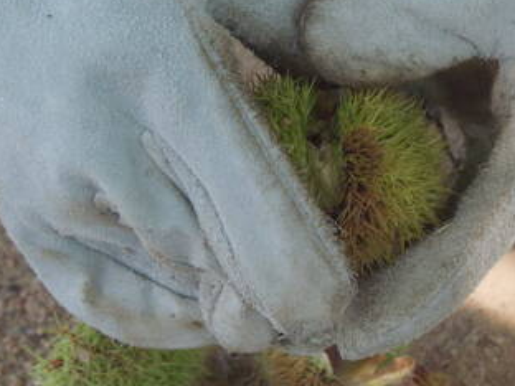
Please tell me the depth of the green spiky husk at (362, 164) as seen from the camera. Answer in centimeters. 48.3
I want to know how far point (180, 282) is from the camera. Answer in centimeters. 49.6
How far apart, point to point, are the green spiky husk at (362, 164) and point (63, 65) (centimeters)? 11.3
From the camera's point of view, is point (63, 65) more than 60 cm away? No.
